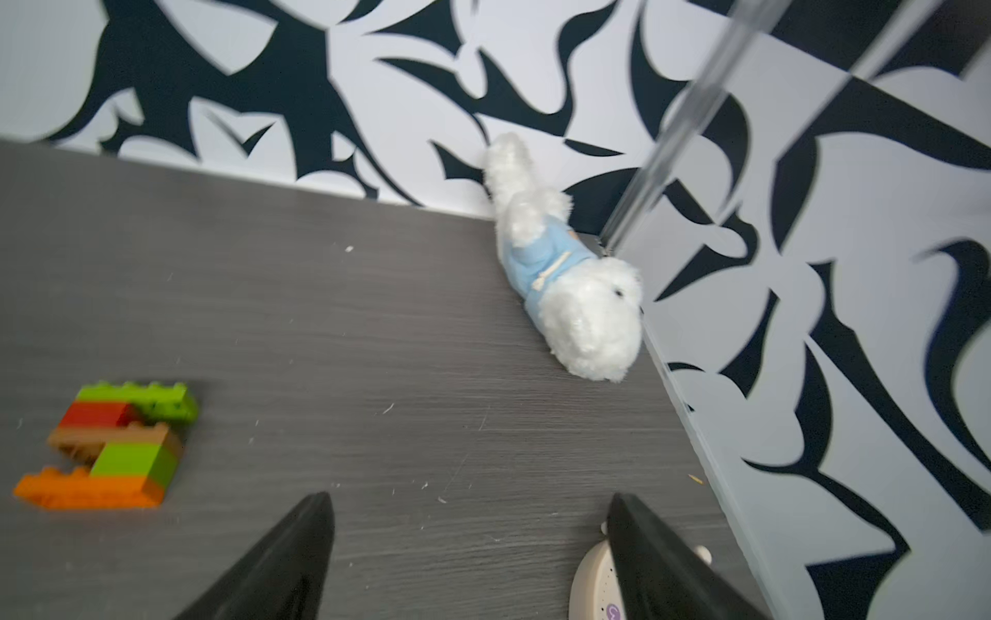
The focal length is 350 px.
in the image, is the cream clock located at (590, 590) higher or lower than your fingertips lower
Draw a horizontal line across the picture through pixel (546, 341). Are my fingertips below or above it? below
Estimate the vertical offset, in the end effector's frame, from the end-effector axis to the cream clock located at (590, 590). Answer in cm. 18.1cm down
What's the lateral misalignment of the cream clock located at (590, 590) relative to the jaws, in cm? 7.5cm to the right
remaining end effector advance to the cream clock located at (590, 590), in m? 0.073m
